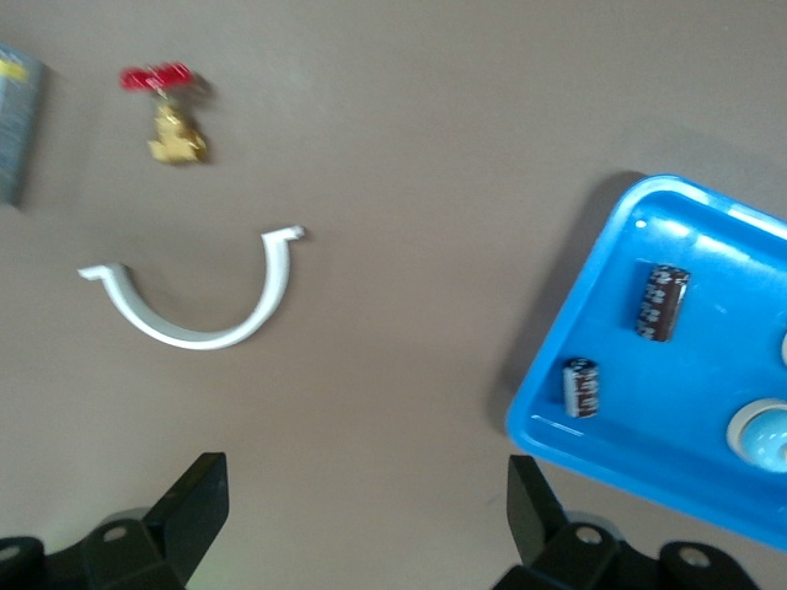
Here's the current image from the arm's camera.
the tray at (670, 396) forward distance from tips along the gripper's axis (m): 0.276
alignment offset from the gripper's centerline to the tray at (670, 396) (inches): 10.5 right, then 2.1 down
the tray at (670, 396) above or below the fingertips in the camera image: above
